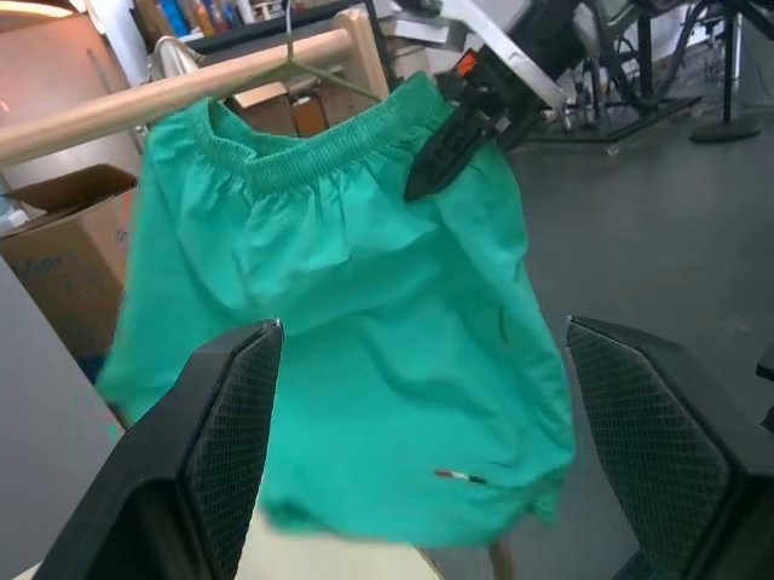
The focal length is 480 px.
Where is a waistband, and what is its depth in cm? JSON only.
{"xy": [275, 163], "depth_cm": 33.2}
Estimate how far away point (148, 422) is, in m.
0.07
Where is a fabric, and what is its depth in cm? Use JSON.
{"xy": [423, 373], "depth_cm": 36.8}
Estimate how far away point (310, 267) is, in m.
0.34
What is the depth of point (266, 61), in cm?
43.9
